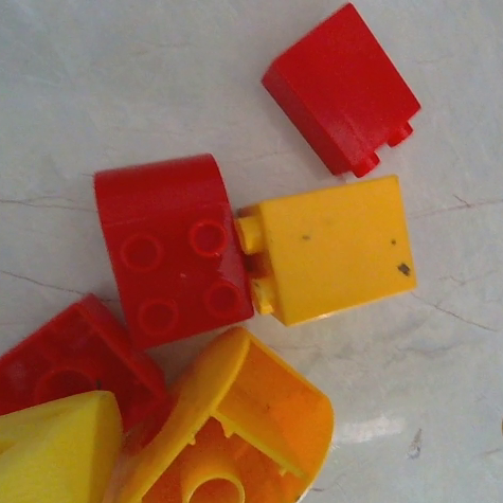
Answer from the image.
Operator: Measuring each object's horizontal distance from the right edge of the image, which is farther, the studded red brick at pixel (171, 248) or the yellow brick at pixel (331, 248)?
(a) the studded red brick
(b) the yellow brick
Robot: a
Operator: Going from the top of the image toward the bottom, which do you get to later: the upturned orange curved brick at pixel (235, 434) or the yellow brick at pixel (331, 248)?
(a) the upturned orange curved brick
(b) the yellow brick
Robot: a
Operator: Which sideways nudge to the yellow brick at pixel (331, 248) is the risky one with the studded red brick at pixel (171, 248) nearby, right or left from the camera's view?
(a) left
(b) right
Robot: a
